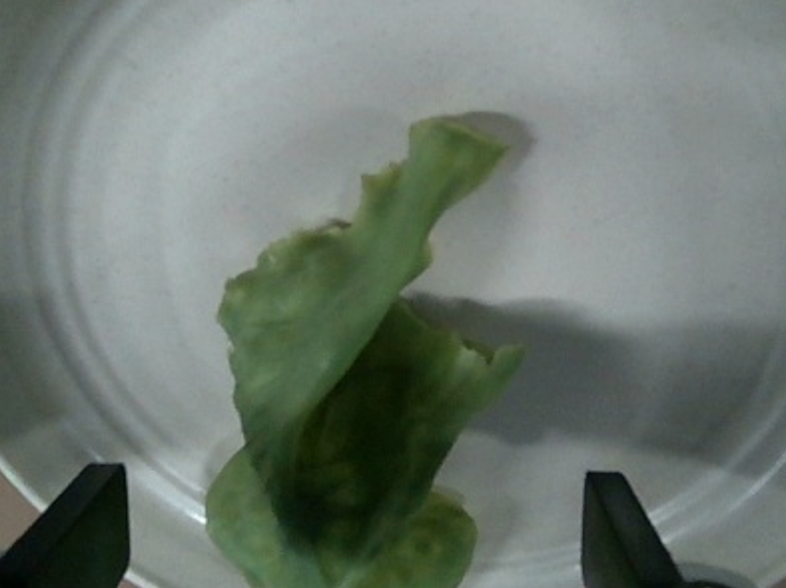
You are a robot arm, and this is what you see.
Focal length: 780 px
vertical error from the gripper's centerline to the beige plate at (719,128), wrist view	up: 80 mm
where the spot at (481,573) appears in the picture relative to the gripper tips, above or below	below
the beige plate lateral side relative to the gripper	right
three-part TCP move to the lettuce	left: 0 mm / up: 14 mm / back: 17 mm
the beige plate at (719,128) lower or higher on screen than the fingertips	higher
